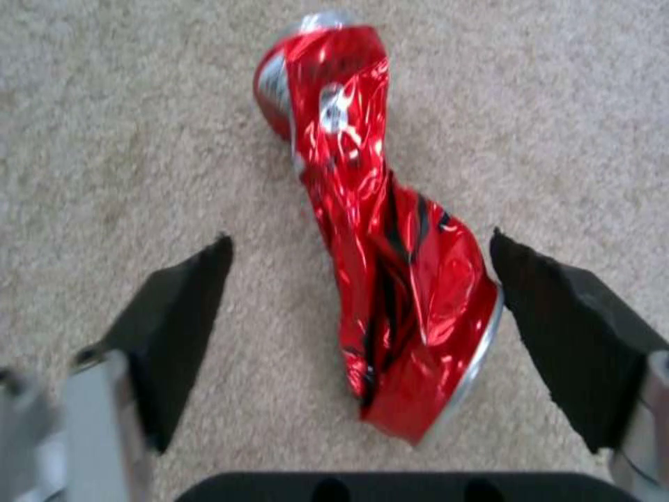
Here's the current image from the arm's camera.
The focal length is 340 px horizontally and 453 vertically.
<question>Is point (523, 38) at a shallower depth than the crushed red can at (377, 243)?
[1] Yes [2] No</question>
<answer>2</answer>
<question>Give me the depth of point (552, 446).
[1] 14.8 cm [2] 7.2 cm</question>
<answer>1</answer>
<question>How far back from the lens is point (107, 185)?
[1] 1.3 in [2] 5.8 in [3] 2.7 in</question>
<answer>2</answer>
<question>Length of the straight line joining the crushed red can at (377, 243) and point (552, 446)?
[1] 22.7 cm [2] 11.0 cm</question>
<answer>2</answer>
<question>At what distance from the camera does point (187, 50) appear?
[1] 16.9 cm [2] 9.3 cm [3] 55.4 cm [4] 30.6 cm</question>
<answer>1</answer>
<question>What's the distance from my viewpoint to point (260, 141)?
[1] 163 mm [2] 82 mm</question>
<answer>1</answer>
